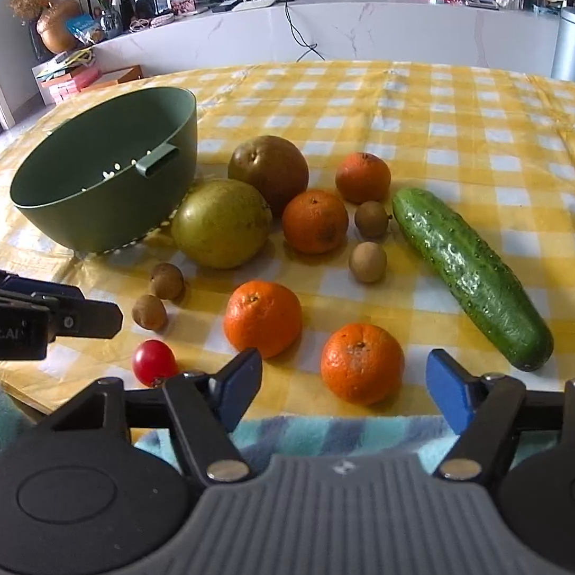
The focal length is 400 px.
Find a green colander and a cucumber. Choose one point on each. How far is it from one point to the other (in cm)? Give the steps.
Green colander: pixel (129, 138), depth ≈ 38.2 cm
Cucumber: pixel (484, 286), depth ≈ 21.7 cm
Difference across the image ≈ 35.5 cm
Depth difference = 38.2 - 21.7 = 16.5 cm
Straight-line distance = sqrt(difference across the image^2 + depth difference^2) = sqrt(35.5^2 + 16.5^2) = 39.1 cm
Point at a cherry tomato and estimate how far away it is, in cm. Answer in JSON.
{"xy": [155, 365], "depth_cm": 20.9}
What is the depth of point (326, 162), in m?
0.37
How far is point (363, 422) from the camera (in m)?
0.16
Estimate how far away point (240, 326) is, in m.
0.21
